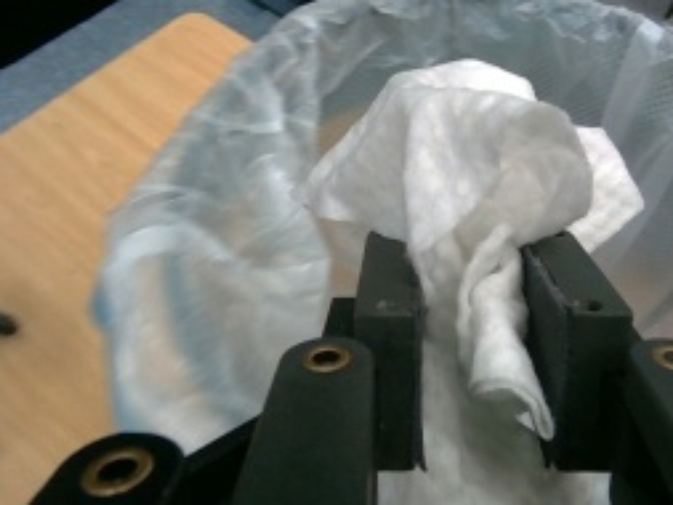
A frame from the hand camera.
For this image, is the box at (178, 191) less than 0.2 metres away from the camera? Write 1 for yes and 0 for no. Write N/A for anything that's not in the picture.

N/A

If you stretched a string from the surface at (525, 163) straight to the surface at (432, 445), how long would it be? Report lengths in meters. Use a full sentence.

From the surface at (525, 163) to the surface at (432, 445) it is 0.045 metres.

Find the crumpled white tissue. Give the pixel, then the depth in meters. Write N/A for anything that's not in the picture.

(469, 168), 0.090 metres

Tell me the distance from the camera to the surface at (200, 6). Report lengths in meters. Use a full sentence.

The depth at the surface at (200, 6) is 1.548 metres.

